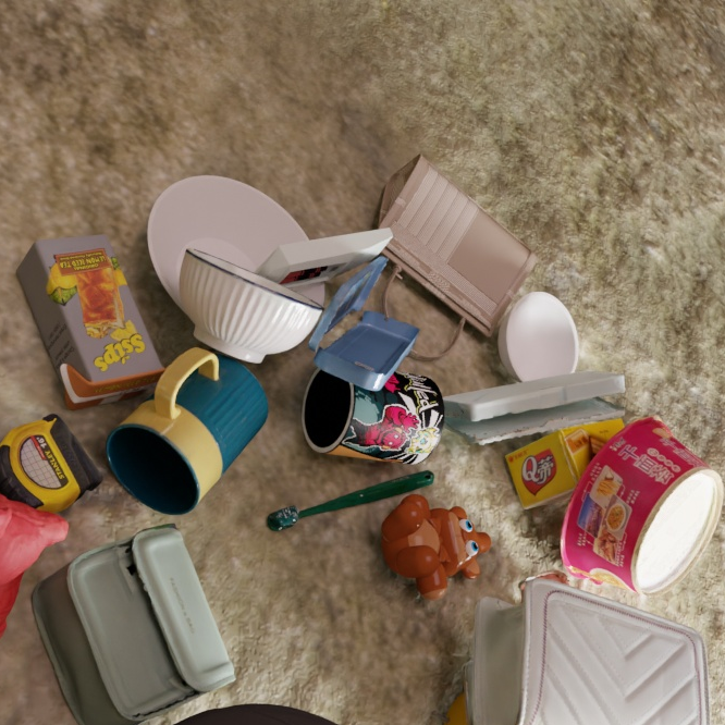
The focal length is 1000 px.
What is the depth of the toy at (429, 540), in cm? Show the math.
Edge pixels: (397, 505), (477, 577)
Actual size ≈ 9.5 cm
Apparent size = √((477 − 397)² + (577 − 505)²) = 108 px
Distance from the camera = focal length × actual size / apparent size = 1000 × 9.5 / 108 = 88.0 cm
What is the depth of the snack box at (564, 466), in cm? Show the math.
Edge pixels: (509, 473), (624, 426)
Actual size ≈ 12.7 cm
Apparent size = √((624 − 509)² + (473 − 426)²) = 124 px
Distance from the camera = focal length × actual size / apparent size = 1000 × 12.7 / 124 = 102.4 cm
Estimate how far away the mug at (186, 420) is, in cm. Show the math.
Edge pixels: (243, 363), (131, 495)
Actual size ≈ 13.1 cm
Apparent size = √((243 − 131)² + (495 − 363)²) = 173 px
Distance from the camera = focal length × actual size / apparent size = 1000 × 13.1 / 173 = 75.7 cm
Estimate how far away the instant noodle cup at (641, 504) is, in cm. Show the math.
Edge pixels: (681, 442), (569, 575)
Actual size ≈ 16.9 cm
Apparent size = √((681 − 569)² + (575 − 442)²) = 174 px
Distance from the camera = focal length × actual size / apparent size = 1000 × 16.9 / 174 = 97.1 cm
